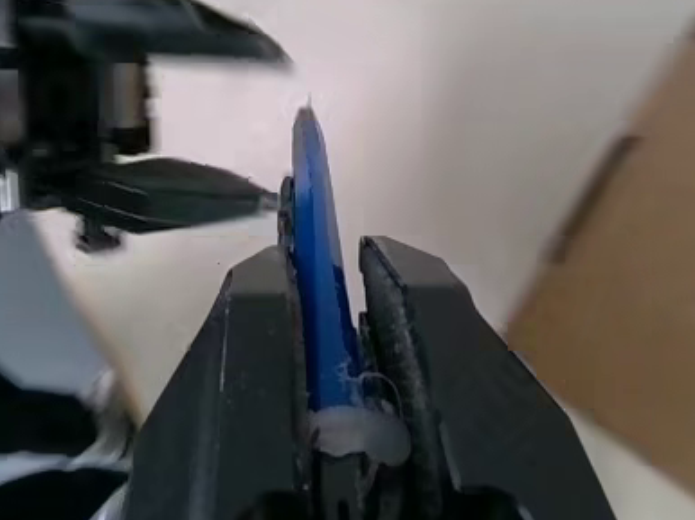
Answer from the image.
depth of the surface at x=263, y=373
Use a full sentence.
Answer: The camera is separated from the surface at x=263, y=373 by 0.067 metres.
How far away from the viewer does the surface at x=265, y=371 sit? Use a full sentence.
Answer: The depth of the surface at x=265, y=371 is 0.067 metres.
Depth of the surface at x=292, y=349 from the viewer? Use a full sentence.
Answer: The range from the camera to the surface at x=292, y=349 is 0.069 metres.
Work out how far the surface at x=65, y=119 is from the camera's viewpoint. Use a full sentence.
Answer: The surface at x=65, y=119 has a depth from the camera of 0.183 metres.
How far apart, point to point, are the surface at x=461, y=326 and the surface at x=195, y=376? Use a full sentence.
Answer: Measured in 3D, the distance from the surface at x=461, y=326 to the surface at x=195, y=376 is 0.027 metres.
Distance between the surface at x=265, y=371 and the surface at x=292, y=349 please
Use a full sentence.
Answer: The Euclidean distance from the surface at x=265, y=371 to the surface at x=292, y=349 measures 0.004 metres.
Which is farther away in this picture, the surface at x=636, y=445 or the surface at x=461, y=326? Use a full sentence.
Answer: For the surface at x=636, y=445 versus the surface at x=461, y=326, the deeper object is the surface at x=636, y=445.
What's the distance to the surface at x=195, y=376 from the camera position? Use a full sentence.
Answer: The surface at x=195, y=376 is at a depth of 0.068 metres.
